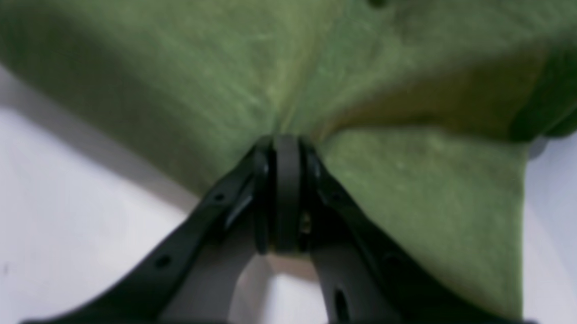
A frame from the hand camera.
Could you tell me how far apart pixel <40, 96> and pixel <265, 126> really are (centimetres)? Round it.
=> 10
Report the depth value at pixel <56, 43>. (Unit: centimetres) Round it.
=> 10
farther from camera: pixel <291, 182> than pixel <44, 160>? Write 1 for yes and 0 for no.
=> 0
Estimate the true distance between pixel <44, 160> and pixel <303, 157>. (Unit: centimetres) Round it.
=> 11
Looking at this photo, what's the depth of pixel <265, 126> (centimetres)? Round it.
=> 11
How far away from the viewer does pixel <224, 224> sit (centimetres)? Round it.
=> 7
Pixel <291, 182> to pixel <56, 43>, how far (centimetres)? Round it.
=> 10
